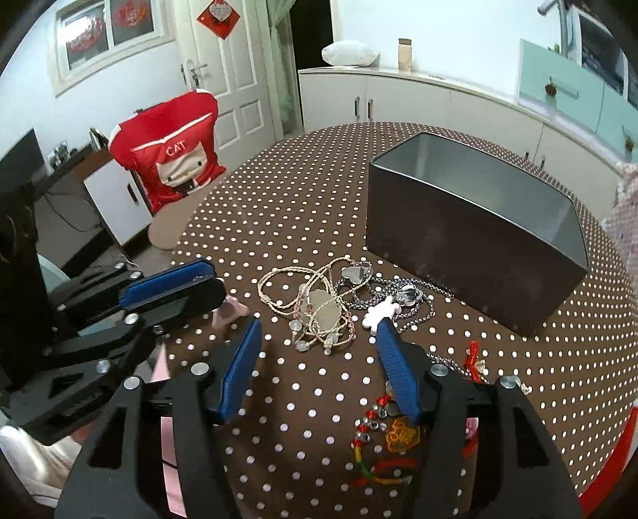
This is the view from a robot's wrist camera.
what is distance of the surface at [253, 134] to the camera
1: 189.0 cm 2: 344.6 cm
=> 1
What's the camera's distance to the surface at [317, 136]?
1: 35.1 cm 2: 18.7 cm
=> 1
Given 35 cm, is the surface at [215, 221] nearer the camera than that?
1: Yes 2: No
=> 1
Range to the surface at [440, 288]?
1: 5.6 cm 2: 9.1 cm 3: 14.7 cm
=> 3
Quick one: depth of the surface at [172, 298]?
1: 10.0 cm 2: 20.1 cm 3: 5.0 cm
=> 1
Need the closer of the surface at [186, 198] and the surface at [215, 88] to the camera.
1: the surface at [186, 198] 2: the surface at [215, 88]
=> 1
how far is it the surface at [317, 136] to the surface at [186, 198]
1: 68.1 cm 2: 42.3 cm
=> 1
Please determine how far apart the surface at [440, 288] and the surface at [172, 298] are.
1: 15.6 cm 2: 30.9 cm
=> 1
